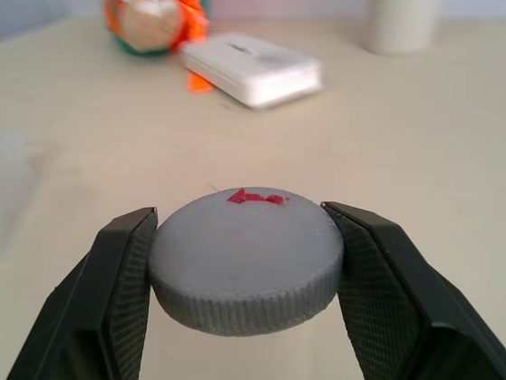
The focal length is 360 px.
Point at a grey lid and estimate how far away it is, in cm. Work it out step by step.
Pixel: (251, 267)
Endpoints: (150, 261), (341, 261)
Apparent size = 341 - 150 = 191 px
Physical size ≈ 4.3 cm
Depth = focal length × physical size / apparent size = 360 × 4.3 / 191 = 8.1 cm
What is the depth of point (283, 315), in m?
0.070
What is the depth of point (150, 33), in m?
0.456
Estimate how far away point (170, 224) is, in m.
0.097
